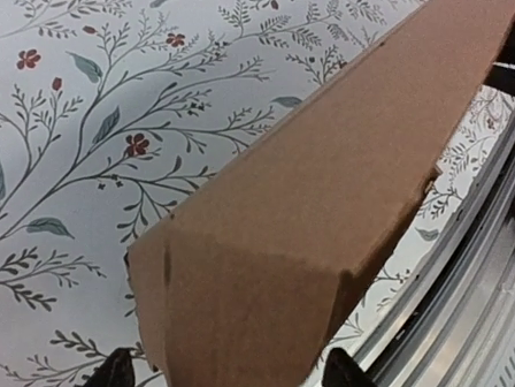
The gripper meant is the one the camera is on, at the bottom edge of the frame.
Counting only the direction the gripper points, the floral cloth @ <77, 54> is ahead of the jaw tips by 19 cm.
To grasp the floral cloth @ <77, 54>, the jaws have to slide left.
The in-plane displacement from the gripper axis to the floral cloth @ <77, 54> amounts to 10 cm to the left and 5 cm up.
